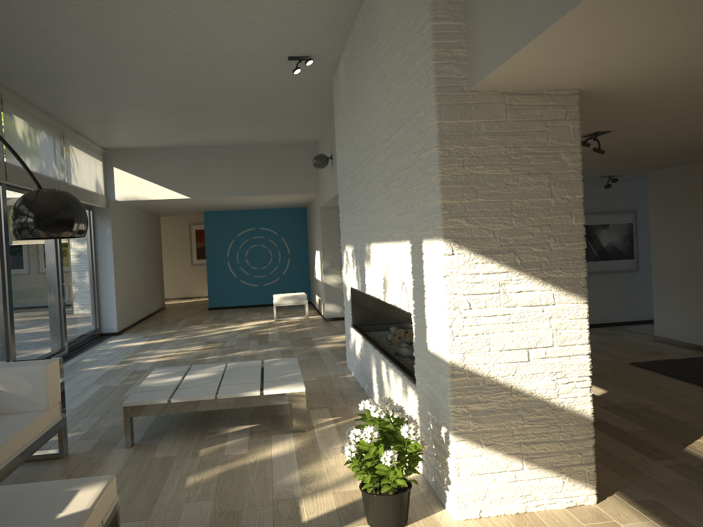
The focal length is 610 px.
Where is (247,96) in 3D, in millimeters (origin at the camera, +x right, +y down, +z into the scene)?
(-1194, -1830, 6990)

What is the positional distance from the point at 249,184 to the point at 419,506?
7947mm

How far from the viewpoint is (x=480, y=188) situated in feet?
9.11

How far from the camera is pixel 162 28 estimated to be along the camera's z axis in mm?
4761

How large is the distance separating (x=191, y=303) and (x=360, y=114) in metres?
11.8

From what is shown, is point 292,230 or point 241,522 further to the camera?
point 292,230

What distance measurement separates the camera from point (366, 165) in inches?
182

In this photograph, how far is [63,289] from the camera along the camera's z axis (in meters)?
7.97

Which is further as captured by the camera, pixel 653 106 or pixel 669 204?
pixel 669 204

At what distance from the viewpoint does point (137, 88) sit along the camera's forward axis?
6.44 m

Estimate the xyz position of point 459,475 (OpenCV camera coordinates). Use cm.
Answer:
(49, 100, 278)

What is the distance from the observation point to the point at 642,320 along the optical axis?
830cm

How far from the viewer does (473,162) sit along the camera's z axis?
109 inches

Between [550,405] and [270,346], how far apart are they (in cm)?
562

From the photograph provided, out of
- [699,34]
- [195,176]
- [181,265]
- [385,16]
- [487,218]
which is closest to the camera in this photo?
[699,34]

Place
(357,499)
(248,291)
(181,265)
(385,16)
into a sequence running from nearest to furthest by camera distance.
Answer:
(357,499) < (385,16) < (248,291) < (181,265)

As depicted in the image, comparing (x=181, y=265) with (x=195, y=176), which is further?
(x=181, y=265)

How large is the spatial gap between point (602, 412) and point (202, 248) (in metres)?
14.3

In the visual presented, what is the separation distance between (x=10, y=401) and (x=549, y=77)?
3481 millimetres

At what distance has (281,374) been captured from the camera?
15.5 ft

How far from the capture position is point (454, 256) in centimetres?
276

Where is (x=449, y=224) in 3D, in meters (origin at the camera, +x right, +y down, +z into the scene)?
(0.44, -0.14, 2.75)

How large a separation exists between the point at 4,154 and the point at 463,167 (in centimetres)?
551
